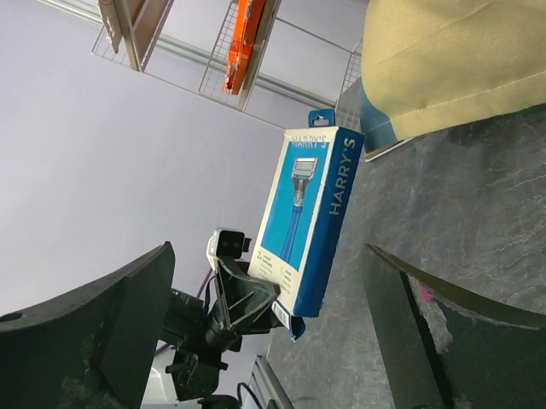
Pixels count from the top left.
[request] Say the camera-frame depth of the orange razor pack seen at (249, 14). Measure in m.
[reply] Around 0.315m
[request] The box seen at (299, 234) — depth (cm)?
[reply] Around 34.2cm
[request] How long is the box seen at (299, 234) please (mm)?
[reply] Around 200mm
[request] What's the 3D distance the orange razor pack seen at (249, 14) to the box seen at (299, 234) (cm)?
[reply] Around 21.9cm
